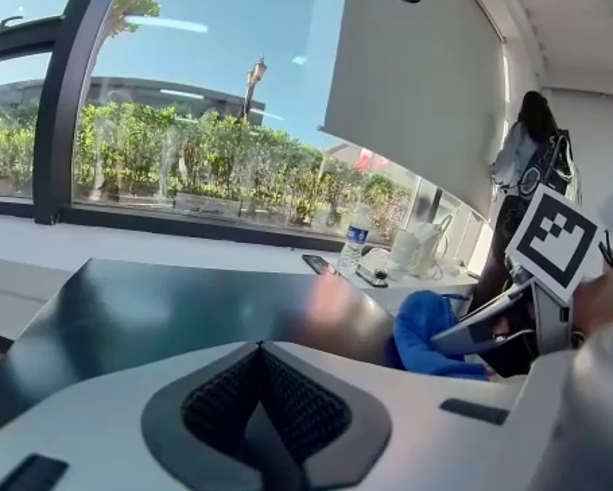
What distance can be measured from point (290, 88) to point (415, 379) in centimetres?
89.2

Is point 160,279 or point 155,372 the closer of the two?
point 155,372

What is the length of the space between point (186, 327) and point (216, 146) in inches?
26.22

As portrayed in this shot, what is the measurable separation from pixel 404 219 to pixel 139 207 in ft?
4.462

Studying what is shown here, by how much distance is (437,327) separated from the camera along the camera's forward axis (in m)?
0.213

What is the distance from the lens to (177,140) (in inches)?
21.84

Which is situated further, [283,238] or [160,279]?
[283,238]

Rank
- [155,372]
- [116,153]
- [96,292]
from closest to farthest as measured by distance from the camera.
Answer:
1. [155,372]
2. [96,292]
3. [116,153]

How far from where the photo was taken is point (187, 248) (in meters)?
0.519

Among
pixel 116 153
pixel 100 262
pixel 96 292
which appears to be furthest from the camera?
pixel 116 153

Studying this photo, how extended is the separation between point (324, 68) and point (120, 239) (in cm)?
98.6

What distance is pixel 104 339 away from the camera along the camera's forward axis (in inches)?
4.04

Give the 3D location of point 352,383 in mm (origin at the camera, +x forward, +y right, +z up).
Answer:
(71, 19, -52)

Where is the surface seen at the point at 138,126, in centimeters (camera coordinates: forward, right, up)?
(47.1, -53.6, 40.9)

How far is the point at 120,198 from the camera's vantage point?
20.26 inches

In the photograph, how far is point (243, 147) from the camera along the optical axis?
672mm

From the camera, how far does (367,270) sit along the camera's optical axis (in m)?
0.789

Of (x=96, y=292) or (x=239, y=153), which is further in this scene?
(x=239, y=153)

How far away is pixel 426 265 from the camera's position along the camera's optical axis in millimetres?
935

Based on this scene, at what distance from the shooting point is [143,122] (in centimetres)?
47.6

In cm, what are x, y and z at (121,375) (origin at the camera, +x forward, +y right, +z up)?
(5.0, -6.8, -5.2)

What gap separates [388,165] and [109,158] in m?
1.235

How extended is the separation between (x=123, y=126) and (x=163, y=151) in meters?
0.173
